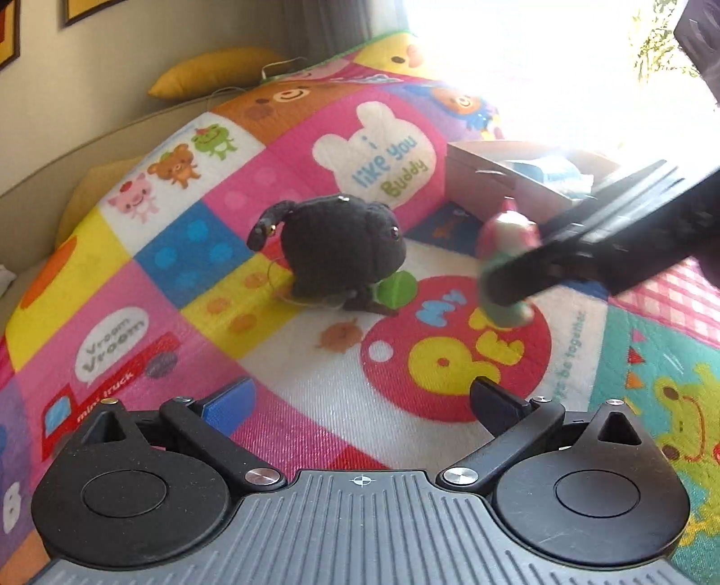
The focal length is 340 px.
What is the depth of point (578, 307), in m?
0.216
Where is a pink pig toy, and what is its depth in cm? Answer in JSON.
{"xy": [136, 200], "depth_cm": 30.6}
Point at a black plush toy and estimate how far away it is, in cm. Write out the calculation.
Pixel: (341, 244)
Edge pixels: (248, 236), (404, 261)
Apparent span = √((404 - 248)² + (261 - 236)²) = 158 px
Physical span ≈ 10.9 cm
Depth = focal length · physical span / apparent span = 340 · 10.9 / 158 = 23.5 cm
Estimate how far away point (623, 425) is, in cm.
6.9
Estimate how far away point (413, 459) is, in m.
0.144
